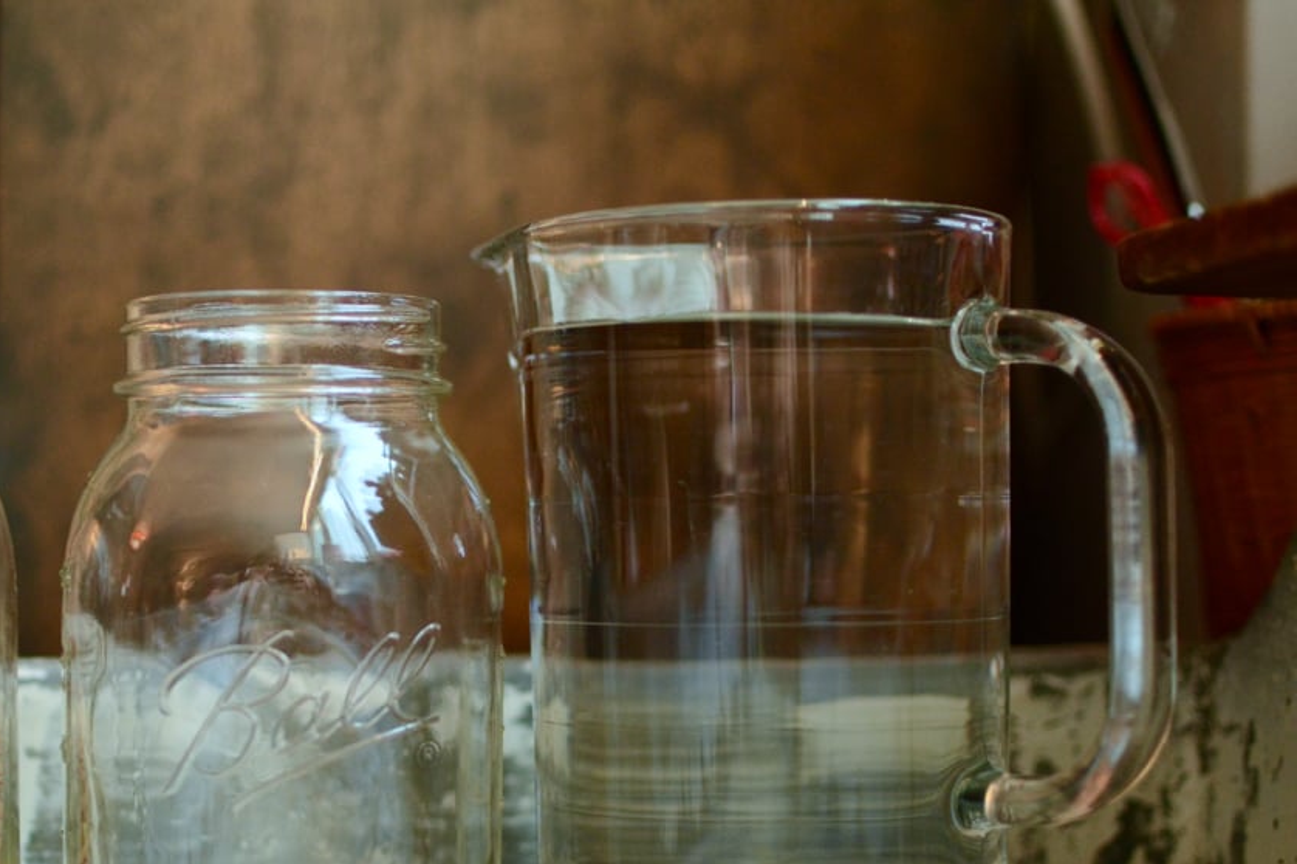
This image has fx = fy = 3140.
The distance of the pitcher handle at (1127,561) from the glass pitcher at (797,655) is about 7 cm.
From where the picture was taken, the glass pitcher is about 66 cm away.
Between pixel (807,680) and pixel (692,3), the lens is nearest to pixel (807,680).
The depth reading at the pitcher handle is 66 cm.
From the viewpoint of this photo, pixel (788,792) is 67 cm away.
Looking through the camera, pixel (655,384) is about 67 cm away.
